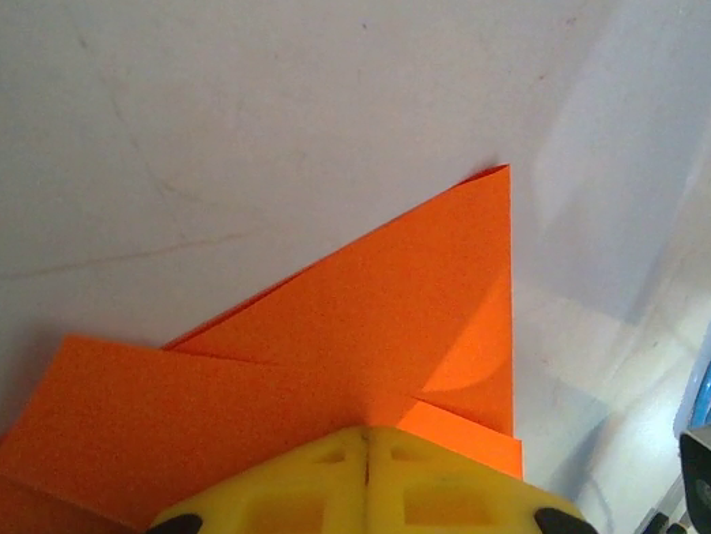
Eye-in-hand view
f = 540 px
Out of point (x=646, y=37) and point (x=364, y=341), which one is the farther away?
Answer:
In terms of distance to the camera, between point (x=646, y=37) and point (x=364, y=341) the larger belongs to point (x=646, y=37).
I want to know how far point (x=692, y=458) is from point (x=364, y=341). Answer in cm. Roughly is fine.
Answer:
The straight-line distance between point (x=692, y=458) and point (x=364, y=341) is 17 centimeters.
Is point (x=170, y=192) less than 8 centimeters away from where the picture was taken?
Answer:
Yes.
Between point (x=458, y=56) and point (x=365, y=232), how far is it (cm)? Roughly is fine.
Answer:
Measured point to point, point (x=365, y=232) and point (x=458, y=56) are 3 centimeters apart.
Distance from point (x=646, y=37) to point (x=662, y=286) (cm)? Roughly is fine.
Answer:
The segment joining point (x=662, y=286) and point (x=646, y=37) has a length of 13 centimeters.
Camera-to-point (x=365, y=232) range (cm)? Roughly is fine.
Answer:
The distance from the camera to point (x=365, y=232) is 8 centimeters.
